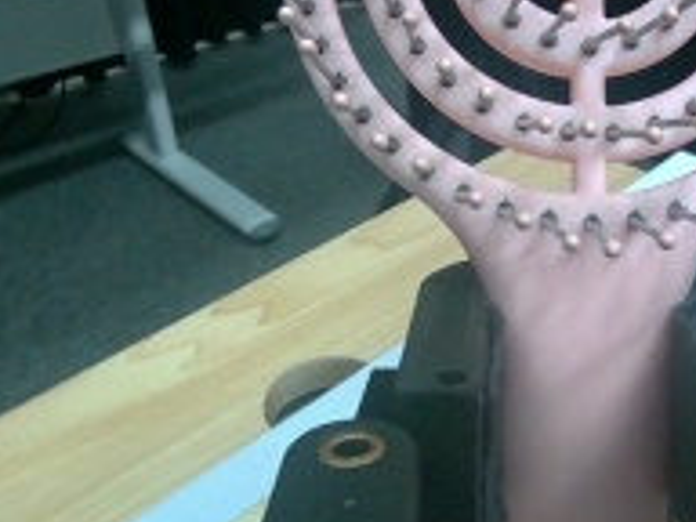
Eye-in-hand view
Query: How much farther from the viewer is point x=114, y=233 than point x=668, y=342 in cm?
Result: approx. 151.3 cm
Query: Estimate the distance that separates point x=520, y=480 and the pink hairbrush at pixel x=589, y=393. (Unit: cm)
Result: approx. 1.4 cm
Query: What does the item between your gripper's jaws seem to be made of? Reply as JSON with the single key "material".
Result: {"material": "plastic"}
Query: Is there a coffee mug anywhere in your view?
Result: No, there is no coffee mug in view.
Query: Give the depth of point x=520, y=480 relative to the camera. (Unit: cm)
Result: approx. 9.1 cm
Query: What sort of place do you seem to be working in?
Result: It looks like an indoor room with a dark carpeted floor and a light wood-grained table.
